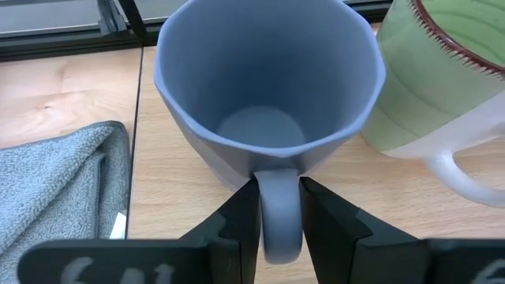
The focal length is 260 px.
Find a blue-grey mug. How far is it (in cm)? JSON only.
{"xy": [264, 94], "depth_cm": 16.7}
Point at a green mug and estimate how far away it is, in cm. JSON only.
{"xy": [430, 87], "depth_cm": 10.9}
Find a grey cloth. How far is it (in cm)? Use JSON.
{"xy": [58, 185], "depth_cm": 19.1}
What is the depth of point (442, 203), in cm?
18.3
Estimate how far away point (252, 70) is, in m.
0.149
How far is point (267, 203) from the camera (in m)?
0.087
